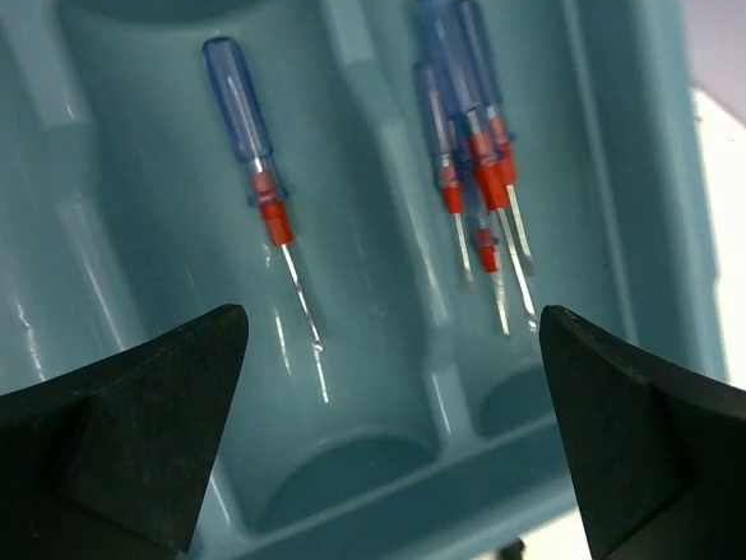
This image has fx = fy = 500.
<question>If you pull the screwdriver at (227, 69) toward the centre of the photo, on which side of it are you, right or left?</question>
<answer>right</answer>
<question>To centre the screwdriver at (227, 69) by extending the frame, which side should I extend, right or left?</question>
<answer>left</answer>
